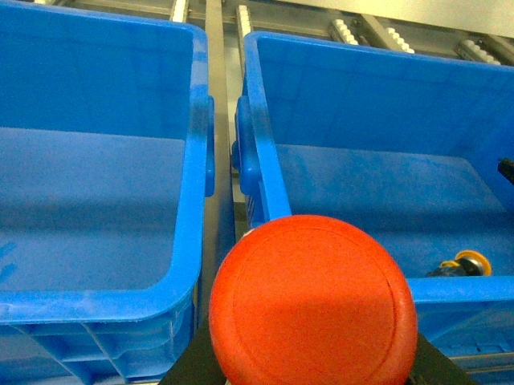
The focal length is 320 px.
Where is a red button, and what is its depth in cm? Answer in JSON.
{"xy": [313, 300], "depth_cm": 5.9}
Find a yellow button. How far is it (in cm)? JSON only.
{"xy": [470, 263], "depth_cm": 36.2}
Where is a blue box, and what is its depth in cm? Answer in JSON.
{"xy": [265, 168], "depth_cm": 22.2}
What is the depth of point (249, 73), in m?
0.31
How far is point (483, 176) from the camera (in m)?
0.52
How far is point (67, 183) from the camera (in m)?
0.38
